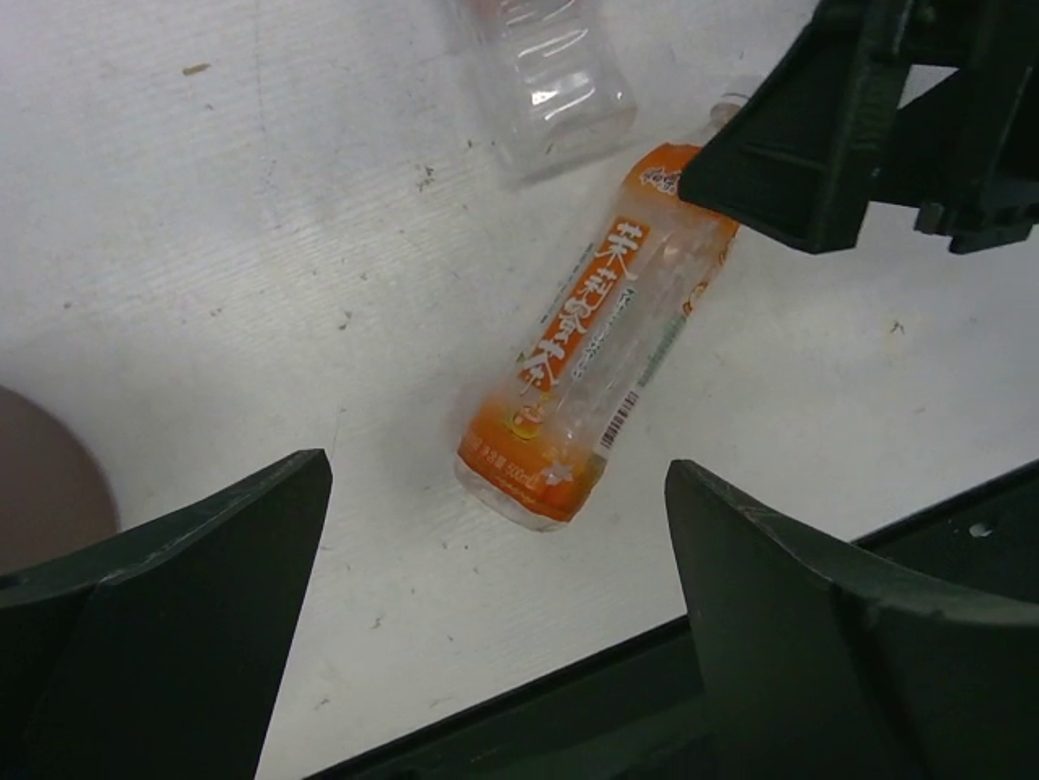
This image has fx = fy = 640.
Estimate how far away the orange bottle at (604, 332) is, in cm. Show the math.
True span ≈ 5.2 cm
Edges: (554, 303), (659, 364)
Span in pixels = sqrt((659 - 554)^2 + (364 - 303)^2) = 121 px
Distance = focal length * true span / span in pixels = 640 * 5.2 / 121 = 27.5 cm
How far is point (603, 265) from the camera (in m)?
0.270
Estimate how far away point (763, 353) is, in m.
0.338
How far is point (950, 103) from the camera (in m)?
0.238
